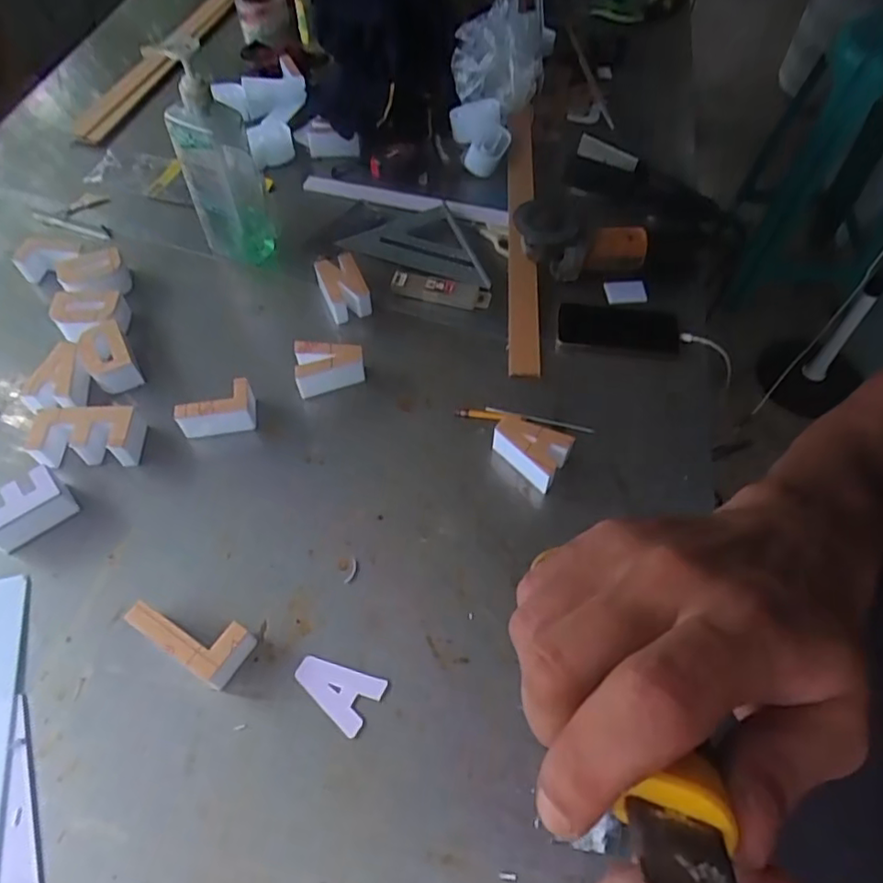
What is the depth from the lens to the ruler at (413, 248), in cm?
92.4
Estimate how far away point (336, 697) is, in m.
0.59
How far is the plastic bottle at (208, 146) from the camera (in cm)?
81.7
